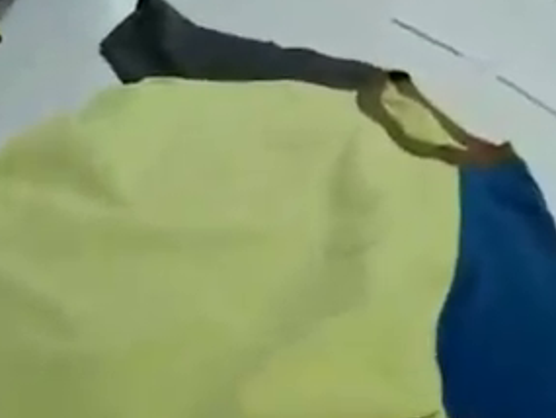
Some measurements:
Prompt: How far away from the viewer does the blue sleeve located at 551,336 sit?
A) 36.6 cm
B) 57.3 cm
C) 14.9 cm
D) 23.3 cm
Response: C

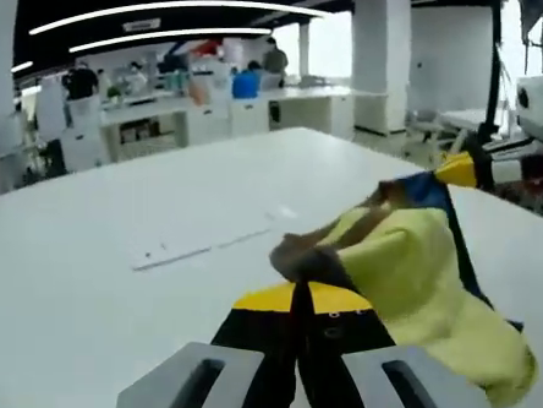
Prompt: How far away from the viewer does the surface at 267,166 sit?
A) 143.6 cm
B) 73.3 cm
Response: B

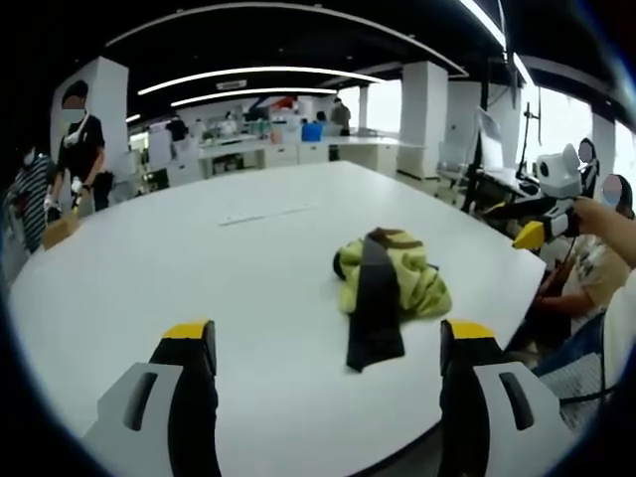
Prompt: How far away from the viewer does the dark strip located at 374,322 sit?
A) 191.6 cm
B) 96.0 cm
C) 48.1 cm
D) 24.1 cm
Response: D

